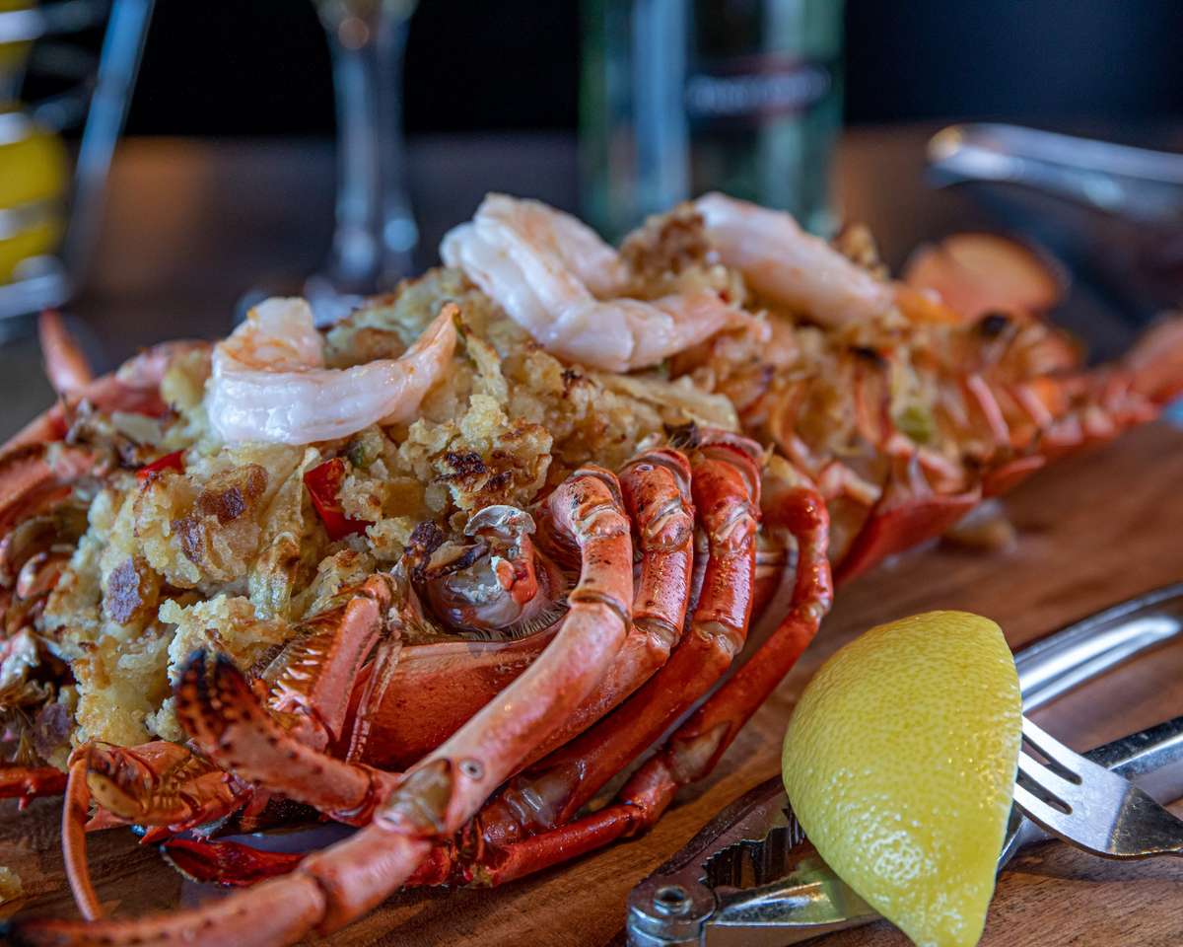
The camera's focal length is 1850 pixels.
**Question:** Which object lies further away from the lens, the lobster leg at pixel (x=436, y=775) or the cooked shrimp at pixel (x=575, y=289)?
A: the cooked shrimp
B: the lobster leg
**Answer:** A

**Question:** Measure the width of the lobster leg at pixel (x=436, y=775) from the image.
**Answer:** 1.3 centimetres.

**Question:** Determine whether the cooked shrimp at pixel (x=575, y=289) is narrower than 1 centimetre.
A: No
B: Yes
**Answer:** A

**Question:** Work out how long the cooked shrimp at pixel (x=575, y=289) is.
A: 6.2 centimetres
B: 28.8 centimetres
C: 13.4 centimetres
D: 2.9 centimetres
**Answer:** A

